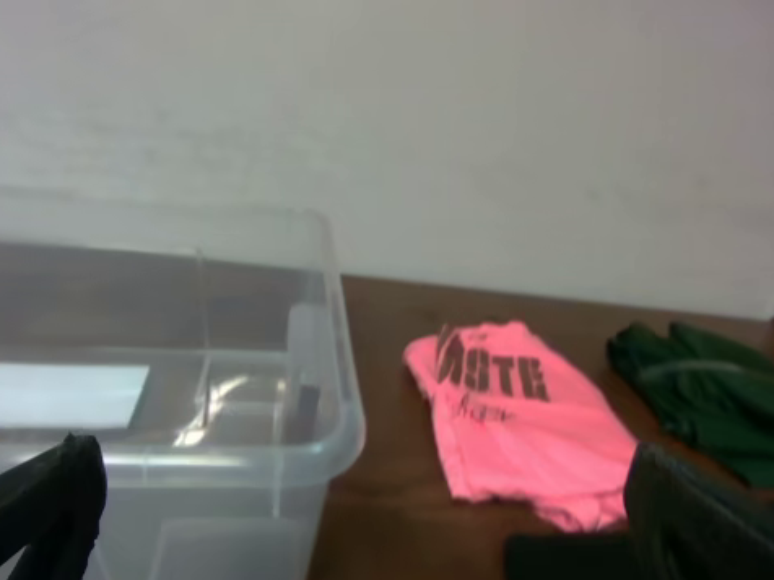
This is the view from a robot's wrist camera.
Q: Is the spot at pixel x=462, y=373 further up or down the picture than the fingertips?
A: up
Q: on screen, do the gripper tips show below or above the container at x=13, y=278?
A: below
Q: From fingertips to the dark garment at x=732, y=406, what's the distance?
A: roughly 43.7 cm
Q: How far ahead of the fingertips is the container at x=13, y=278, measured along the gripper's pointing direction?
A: roughly 28.9 cm
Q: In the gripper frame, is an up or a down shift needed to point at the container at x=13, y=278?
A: down
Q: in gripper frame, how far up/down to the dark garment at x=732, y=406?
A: 18.5 cm down
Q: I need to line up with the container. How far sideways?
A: 26.6 cm to the left
